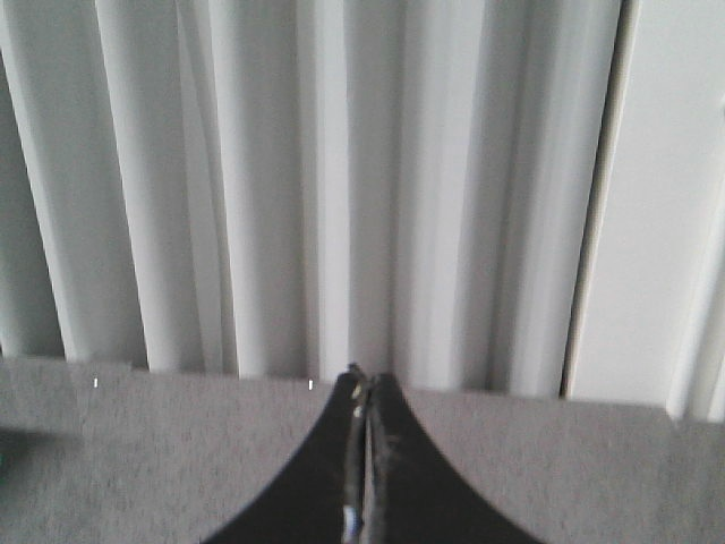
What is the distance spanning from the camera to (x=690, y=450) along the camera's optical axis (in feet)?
1.97

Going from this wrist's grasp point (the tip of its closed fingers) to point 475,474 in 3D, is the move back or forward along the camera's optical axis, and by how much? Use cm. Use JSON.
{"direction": "forward", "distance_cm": 45.1}

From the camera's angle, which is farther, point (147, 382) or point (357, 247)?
point (147, 382)

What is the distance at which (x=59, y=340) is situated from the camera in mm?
795

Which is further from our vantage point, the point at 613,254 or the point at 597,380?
the point at 597,380

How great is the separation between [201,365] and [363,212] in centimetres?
32.3

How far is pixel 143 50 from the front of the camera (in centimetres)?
60.3

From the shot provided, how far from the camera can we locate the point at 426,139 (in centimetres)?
62.6

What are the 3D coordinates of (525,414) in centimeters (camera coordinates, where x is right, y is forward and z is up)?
(18.7, 65.8, -18.2)

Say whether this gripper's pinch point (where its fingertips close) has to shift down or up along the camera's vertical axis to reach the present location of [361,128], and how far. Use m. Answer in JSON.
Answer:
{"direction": "up", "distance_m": 0.176}

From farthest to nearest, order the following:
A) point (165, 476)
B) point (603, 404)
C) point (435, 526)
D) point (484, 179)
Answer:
point (603, 404), point (484, 179), point (165, 476), point (435, 526)

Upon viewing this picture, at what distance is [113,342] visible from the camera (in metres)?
0.77

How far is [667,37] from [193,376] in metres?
0.66

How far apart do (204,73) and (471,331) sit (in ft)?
1.44

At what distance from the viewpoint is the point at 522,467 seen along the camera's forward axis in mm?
577

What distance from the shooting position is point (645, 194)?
594mm

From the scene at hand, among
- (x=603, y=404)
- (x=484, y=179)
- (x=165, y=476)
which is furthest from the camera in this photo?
(x=603, y=404)

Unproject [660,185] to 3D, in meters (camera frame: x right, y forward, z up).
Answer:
(0.309, 0.588, 0.079)

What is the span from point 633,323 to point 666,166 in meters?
0.18

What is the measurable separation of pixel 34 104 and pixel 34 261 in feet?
0.72

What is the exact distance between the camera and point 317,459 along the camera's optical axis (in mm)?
80

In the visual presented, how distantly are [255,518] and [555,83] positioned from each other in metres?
0.60

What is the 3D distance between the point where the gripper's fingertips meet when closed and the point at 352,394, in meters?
0.02

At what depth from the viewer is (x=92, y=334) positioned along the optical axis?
2.472 ft

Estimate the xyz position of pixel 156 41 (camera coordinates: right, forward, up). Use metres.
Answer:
(-0.228, 0.607, 0.237)

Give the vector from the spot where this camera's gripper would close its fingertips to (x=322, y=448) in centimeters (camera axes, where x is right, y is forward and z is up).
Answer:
(-0.7, -3.4, 0.4)

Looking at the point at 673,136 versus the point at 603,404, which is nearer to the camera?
the point at 673,136
